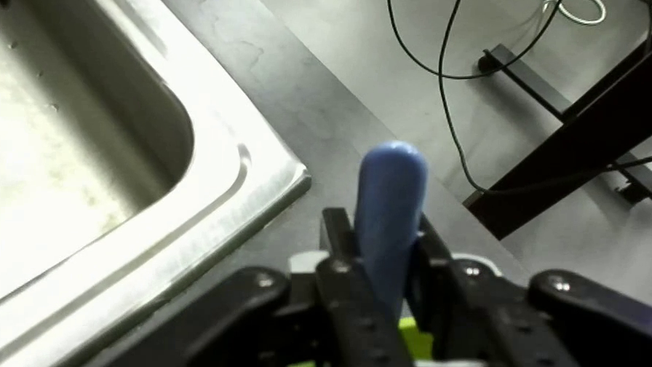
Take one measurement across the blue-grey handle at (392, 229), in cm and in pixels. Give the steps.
Real size ≈ 1.7 cm
Edge pixels: (355, 223), (416, 233)
Size in the image = √((416 − 355)² + (233 − 223)²) = 62 px
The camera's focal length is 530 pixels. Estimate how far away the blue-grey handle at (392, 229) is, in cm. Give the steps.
Distance = focal length × real size / size in the image = 530 × 1.7 / 62 = 14.5 cm
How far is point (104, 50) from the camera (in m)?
0.362
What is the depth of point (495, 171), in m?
1.471
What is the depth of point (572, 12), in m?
1.823
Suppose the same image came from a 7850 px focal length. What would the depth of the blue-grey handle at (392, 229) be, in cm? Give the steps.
Distance = focal length × real size / size in the image = 7850 × 1.7 / 62 = 215.2 cm
